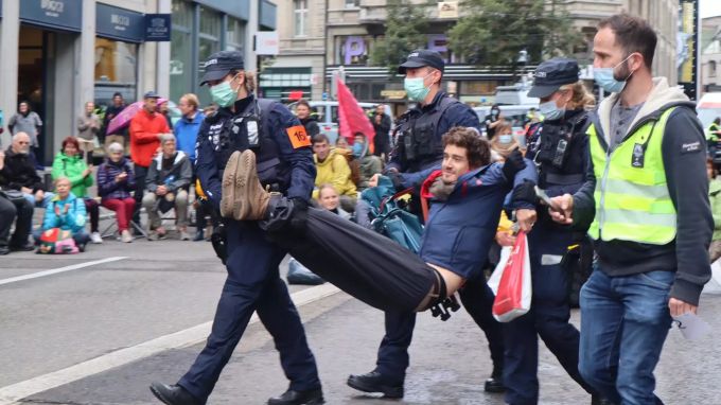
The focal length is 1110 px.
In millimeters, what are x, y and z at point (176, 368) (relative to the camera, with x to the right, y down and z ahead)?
(-1099, 991, 6648)

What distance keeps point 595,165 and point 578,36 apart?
152 feet

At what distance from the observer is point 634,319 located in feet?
13.4

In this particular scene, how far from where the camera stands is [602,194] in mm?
4254

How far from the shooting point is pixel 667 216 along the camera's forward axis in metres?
4.04

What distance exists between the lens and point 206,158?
5.84 m

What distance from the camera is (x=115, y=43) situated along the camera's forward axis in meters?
25.2

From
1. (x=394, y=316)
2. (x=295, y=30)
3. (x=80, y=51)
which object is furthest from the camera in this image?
(x=295, y=30)

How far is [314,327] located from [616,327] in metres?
4.27

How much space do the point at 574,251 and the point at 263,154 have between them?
1644 millimetres

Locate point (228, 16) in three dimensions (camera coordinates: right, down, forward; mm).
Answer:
(-3835, -5406, 32344)

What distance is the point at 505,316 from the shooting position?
15.7 ft

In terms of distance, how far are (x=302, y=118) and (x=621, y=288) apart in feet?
42.2

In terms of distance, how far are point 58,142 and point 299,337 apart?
18835 millimetres

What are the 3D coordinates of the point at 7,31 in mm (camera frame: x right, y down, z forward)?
(-6472, -3143, 20438)

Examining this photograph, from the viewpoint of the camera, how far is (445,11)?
54.2m

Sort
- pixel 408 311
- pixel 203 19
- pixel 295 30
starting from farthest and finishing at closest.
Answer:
pixel 295 30 → pixel 203 19 → pixel 408 311

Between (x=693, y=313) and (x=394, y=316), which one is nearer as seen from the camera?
(x=693, y=313)

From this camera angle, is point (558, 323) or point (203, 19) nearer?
point (558, 323)

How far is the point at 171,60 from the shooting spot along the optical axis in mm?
28250

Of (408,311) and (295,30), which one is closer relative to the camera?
(408,311)

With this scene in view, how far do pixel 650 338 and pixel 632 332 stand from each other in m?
0.07

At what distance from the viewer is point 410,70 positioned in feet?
21.3
